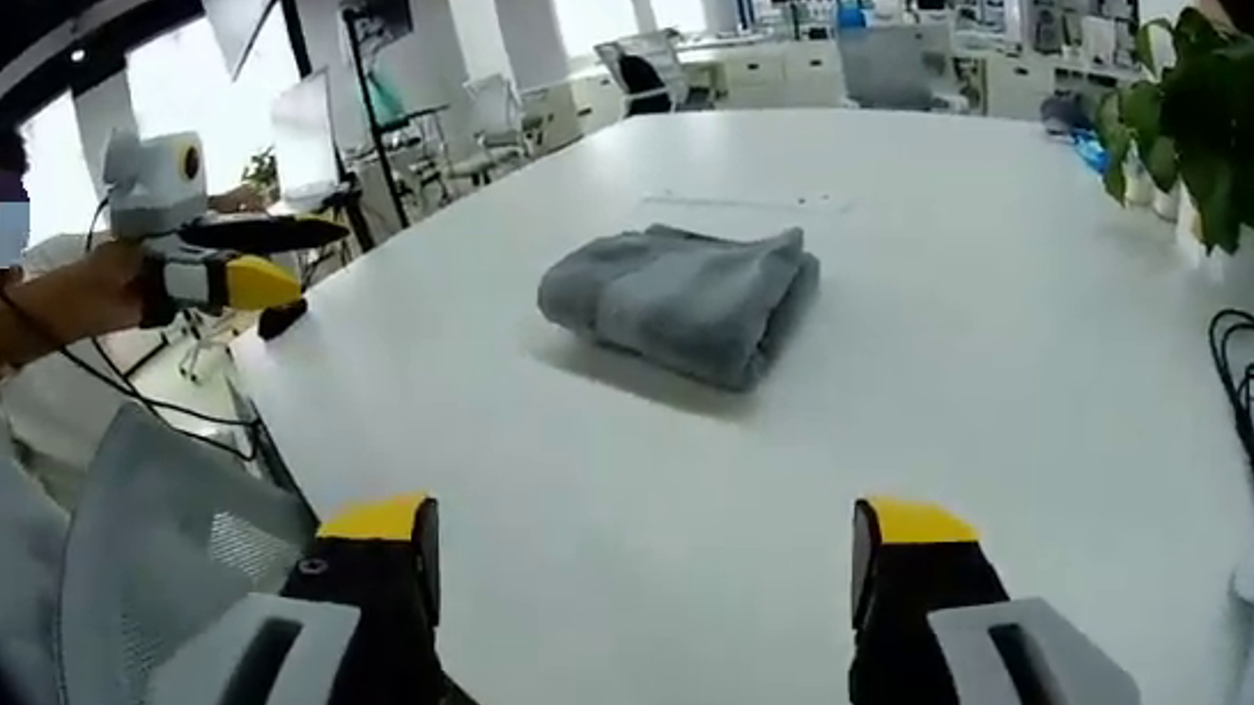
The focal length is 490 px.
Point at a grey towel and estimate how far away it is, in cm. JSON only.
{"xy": [703, 304], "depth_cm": 33.4}
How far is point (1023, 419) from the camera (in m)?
0.228
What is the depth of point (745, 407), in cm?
31.0
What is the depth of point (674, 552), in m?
0.229
